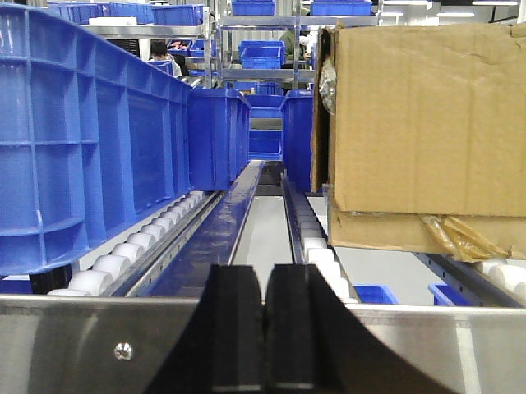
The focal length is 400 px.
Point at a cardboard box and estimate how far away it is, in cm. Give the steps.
Pixel: (423, 132)
Endpoints: (418, 27), (418, 252)
Size in the image = 252 − 27 = 225 px
Actual size ≈ 19.1 cm
Distance from the camera = focal length × actual size ÷ size in the image = 400 × 19.1 ÷ 225 = 34.0 cm
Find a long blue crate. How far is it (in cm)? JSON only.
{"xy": [83, 139], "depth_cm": 29.8}
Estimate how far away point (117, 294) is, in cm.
29.2
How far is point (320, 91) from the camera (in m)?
0.355
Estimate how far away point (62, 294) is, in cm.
27.8
